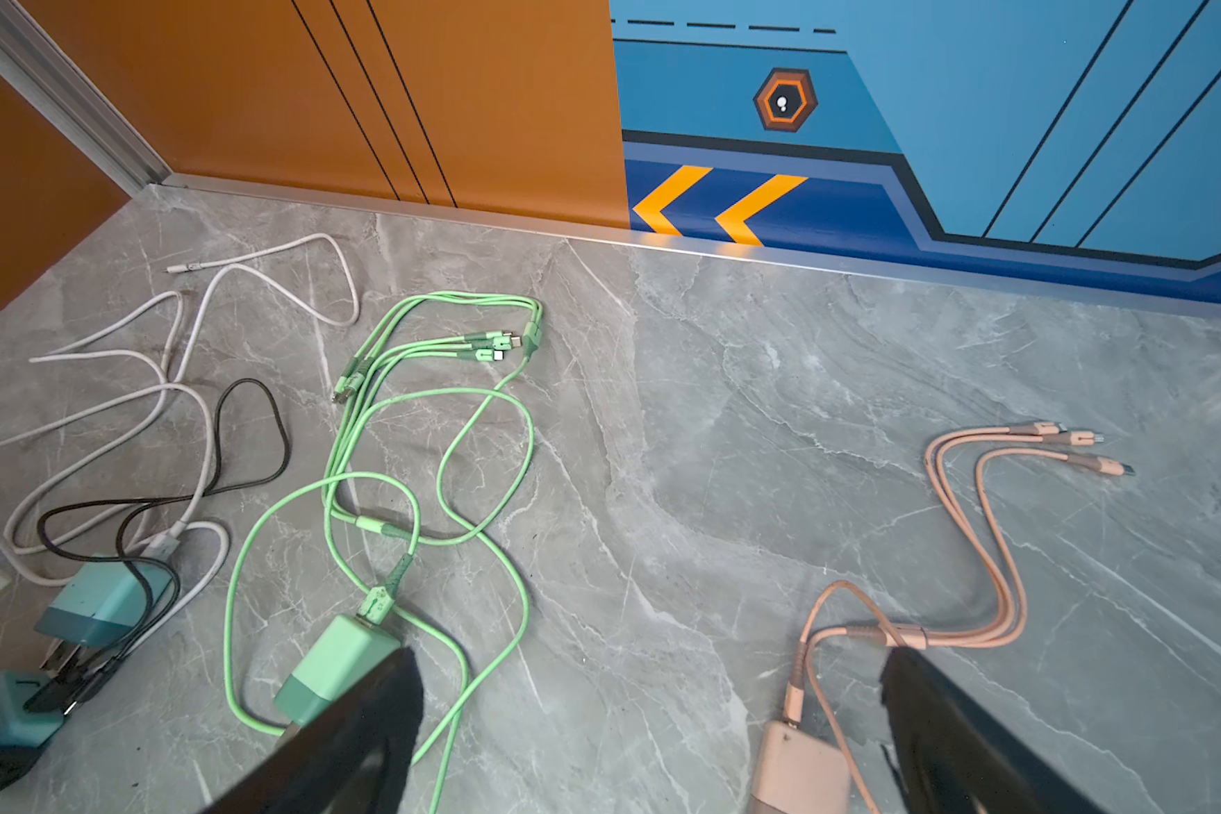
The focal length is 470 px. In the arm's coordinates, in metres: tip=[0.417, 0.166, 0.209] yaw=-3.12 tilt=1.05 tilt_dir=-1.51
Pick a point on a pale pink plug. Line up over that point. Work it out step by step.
Pale pink plug: at (802, 778)
Going straight down, the gripper lands at: (675, 713)
Offset right in the picture ≈ 0.060 m
Offset up in the picture ≈ -0.024 m
Picture right, in the arm's axes = (cos(yaw), sin(yaw)) = (cos(-3.12), sin(-3.12)) = (-1.000, -0.022)
Picture up, in the arm's axes = (-sin(yaw), cos(yaw)) = (0.022, -1.000)
Move = offset right × picture right + offset up × picture up = 0.060 × (-1.000, -0.022) + (-0.024) × (0.022, -1.000) = (-0.061, 0.023) m
Goal = tip + move = (0.417, 0.166) + (-0.061, 0.023) = (0.356, 0.189) m
Length of the move = √((-0.061)² + 0.023²) = 0.065 m
Lined up already (within 0.02 m)? 0.065 ≥ 0.02, so no
